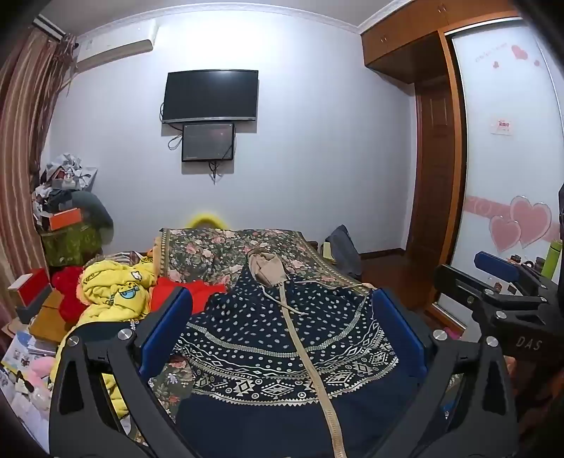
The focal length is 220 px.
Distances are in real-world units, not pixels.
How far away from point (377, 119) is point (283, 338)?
213.6cm

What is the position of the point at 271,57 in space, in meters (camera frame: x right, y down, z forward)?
(-0.094, -1.442, 1.421)

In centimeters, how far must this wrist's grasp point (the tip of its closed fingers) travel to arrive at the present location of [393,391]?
29.5

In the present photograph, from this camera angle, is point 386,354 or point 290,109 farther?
point 290,109

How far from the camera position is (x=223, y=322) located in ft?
1.582

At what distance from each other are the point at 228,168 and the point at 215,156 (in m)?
0.161

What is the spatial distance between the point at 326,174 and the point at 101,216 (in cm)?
195.1

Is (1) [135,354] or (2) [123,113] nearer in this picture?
(1) [135,354]

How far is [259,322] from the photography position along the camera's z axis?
1.588 feet

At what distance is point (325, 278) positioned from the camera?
0.784 metres

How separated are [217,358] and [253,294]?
250 millimetres

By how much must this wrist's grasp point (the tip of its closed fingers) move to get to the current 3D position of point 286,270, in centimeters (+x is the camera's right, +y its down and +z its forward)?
(1.3, 12.0, 63.4)

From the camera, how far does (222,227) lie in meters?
1.719

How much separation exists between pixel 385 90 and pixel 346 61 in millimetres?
526

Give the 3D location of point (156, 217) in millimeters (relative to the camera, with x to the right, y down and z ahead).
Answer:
(-1024, -81, 1543)

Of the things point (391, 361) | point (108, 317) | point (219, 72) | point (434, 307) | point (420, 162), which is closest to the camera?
point (391, 361)

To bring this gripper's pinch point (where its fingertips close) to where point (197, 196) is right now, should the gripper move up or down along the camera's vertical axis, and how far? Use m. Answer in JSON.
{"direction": "up", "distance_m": 0.279}

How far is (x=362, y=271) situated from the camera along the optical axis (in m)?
1.922

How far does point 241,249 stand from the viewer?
928mm

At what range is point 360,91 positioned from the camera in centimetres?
169.7

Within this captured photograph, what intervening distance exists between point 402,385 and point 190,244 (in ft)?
2.804

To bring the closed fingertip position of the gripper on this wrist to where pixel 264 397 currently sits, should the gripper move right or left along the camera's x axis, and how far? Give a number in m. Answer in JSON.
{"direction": "left", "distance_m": 0.027}

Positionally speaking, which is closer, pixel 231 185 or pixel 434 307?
pixel 434 307

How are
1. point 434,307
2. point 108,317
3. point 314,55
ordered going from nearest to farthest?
point 108,317, point 434,307, point 314,55

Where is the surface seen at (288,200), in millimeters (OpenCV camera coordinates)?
(49, -220, 1812)

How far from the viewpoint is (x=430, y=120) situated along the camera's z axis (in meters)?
1.646

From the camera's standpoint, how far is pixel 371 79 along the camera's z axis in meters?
1.688
